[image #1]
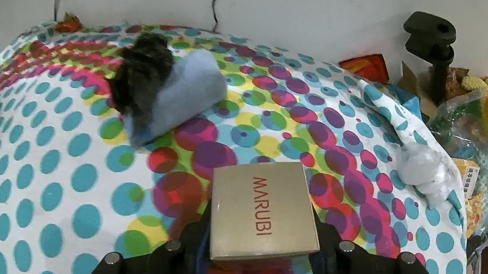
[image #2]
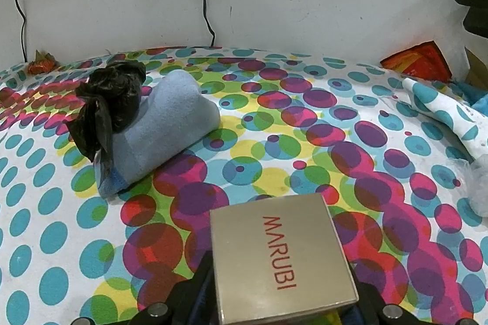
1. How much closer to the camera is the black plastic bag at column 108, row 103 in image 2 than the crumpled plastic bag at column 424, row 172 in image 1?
3.3 cm
